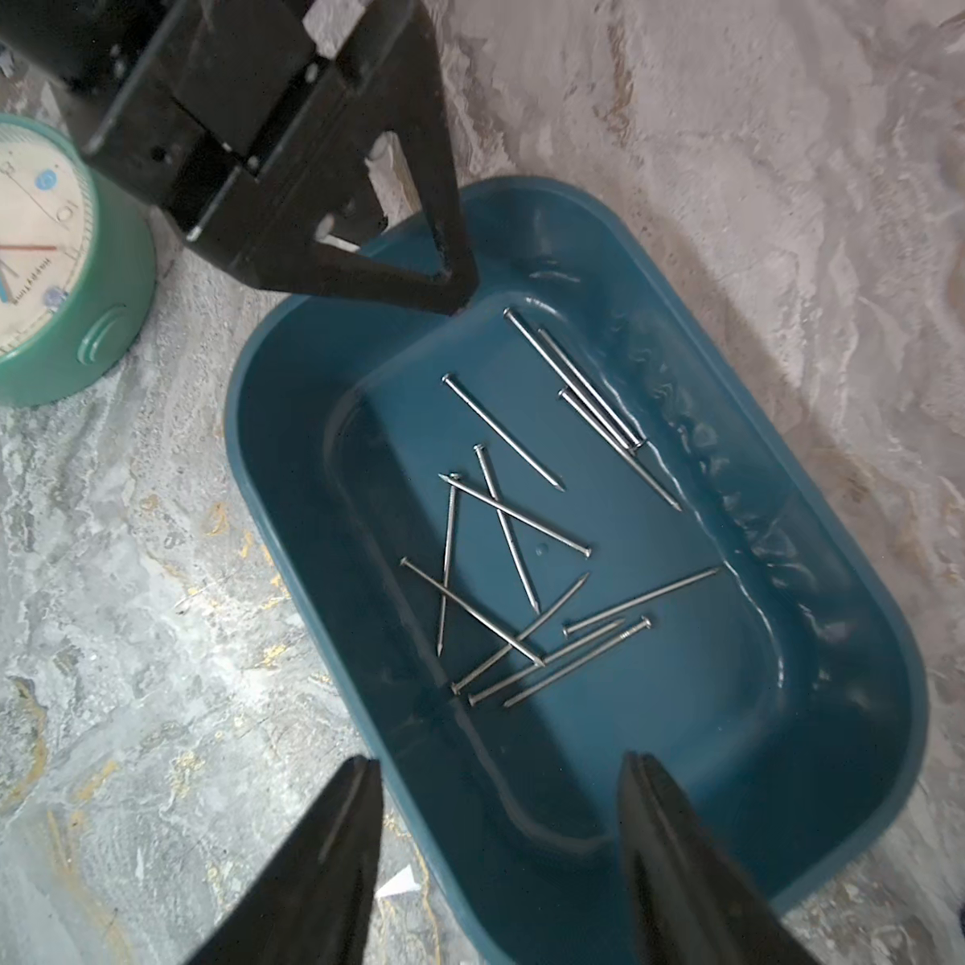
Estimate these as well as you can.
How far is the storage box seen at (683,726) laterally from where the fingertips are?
right 7.0 cm

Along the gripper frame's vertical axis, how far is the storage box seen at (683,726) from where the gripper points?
down 9.9 cm

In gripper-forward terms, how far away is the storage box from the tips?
9.7 cm

